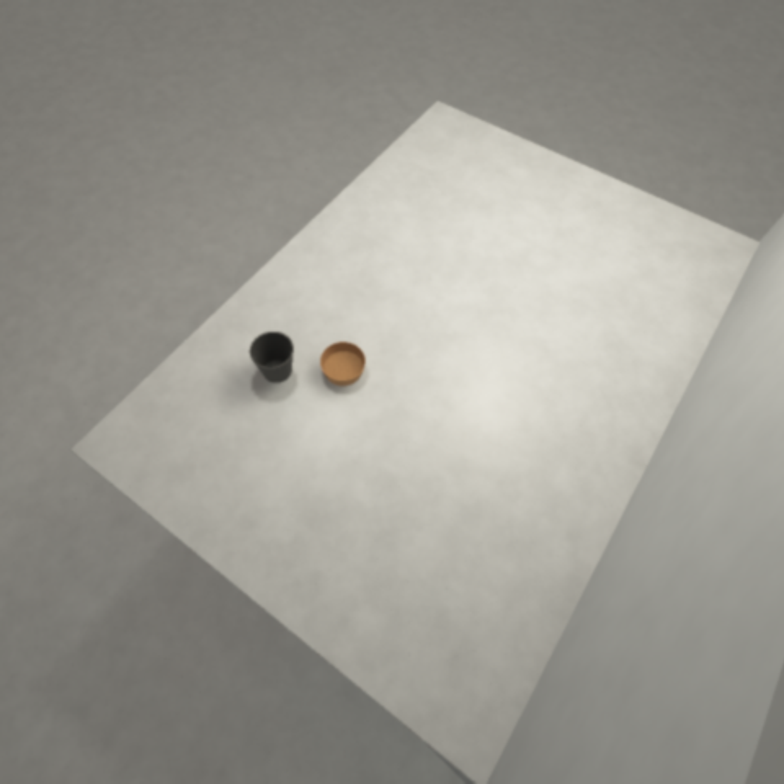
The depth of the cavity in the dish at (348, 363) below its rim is 26 millimeters.
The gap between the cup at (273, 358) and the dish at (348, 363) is 51 millimeters.
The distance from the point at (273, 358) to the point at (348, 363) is 148 millimeters.
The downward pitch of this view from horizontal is 62°.
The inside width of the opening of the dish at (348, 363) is 84 millimeters.
